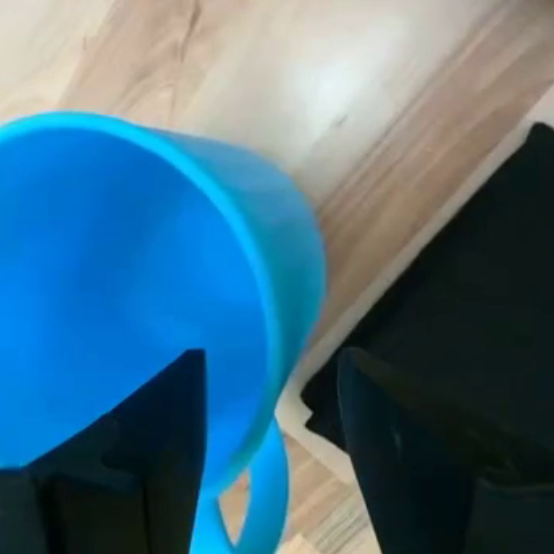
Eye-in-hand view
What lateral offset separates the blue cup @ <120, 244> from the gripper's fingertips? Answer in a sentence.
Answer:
Centering the tool tip on the blue cup @ <120, 244> calls for a sideways translation of 4.6 cm left.
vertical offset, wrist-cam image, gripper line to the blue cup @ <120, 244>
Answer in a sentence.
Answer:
In the tool frame, the up-or-down offset from the tool line to the blue cup @ <120, 244> is 0.9 cm up.
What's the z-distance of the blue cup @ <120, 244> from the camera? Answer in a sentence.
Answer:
The range from the camera to the blue cup @ <120, 244> is 16.9 cm.
